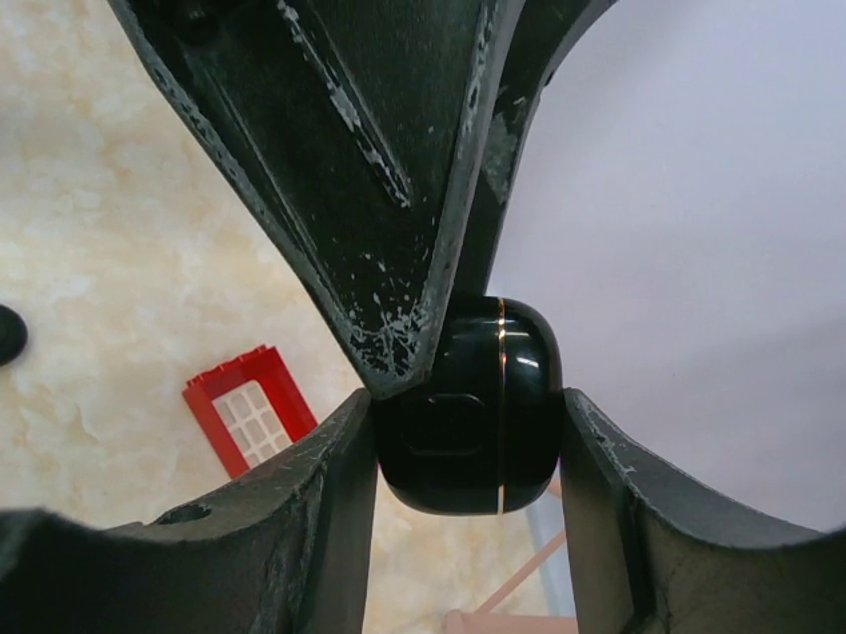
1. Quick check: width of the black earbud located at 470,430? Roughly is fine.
I'd put it at 4 cm.
